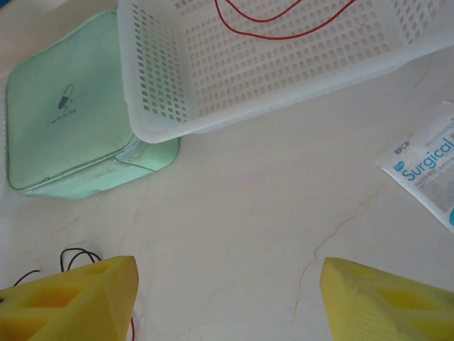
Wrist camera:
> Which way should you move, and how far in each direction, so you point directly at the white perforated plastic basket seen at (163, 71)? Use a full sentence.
Relative to where the gripper currently aims, the white perforated plastic basket seen at (163, 71) lies 90 millimetres to the left and 22 millimetres up.
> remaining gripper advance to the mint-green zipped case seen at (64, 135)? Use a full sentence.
Only counting the approach direction, the mint-green zipped case seen at (64, 135) is forward of the fingertip plane by 294 millimetres.
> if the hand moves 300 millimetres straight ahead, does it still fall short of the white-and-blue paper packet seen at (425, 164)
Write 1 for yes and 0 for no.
0
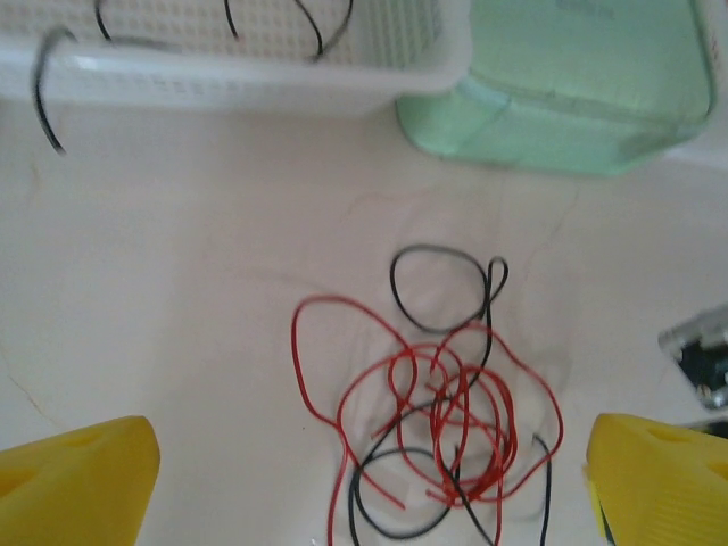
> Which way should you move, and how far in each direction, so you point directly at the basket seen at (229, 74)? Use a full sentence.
Relative to where the gripper currently aims, the basket seen at (229, 74) lies 74 millimetres to the left and 64 millimetres up.
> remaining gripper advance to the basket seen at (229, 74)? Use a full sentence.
Only counting the approach direction, the basket seen at (229, 74) is forward of the fingertip plane by 186 millimetres.
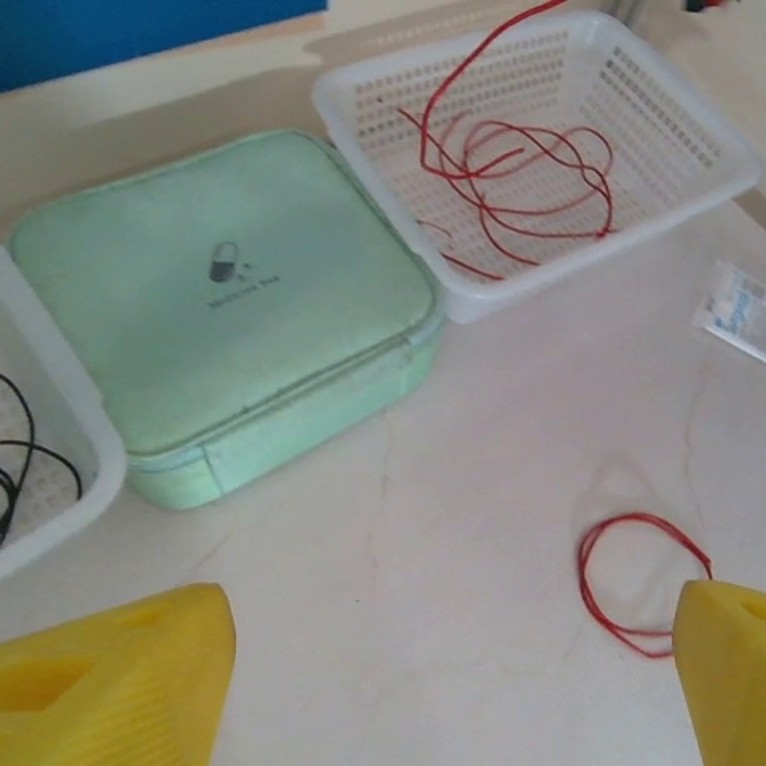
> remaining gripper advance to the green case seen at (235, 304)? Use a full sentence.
Only counting the approach direction, the green case seen at (235, 304) is forward of the fingertip plane by 339 millimetres.
